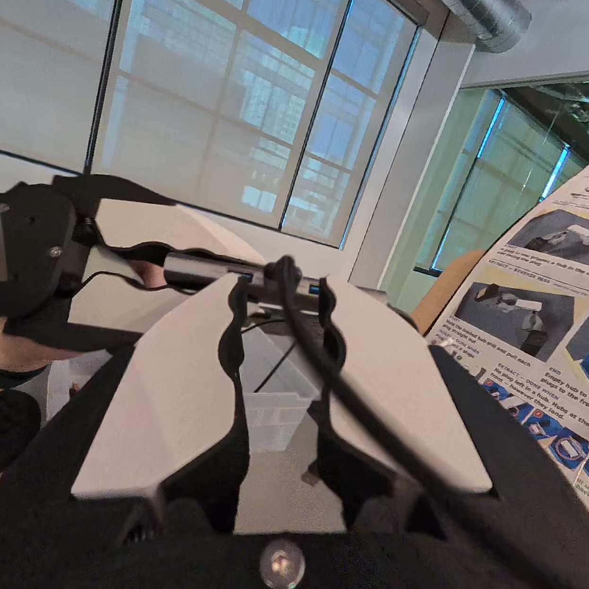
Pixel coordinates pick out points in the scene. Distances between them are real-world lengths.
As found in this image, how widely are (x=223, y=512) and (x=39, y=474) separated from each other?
0.378 metres

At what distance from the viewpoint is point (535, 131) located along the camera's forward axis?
4.566 m

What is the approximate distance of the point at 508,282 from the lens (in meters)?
0.478

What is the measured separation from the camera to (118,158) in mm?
2598

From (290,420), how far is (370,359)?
43.2 cm

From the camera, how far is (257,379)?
608 mm

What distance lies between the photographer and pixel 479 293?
19.56 inches

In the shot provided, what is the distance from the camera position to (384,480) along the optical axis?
65 millimetres

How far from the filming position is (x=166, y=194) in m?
2.836

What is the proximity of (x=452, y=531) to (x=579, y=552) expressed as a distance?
0.017 m

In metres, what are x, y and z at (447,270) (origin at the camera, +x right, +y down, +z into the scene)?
(0.219, -0.033, 0.553)

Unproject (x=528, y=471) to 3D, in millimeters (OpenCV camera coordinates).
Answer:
(40, 31, 66)

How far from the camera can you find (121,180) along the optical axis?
0.662 ft

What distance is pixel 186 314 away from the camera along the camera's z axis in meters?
0.105

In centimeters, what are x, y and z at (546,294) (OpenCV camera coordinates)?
(28.8, 0.1, 44.3)
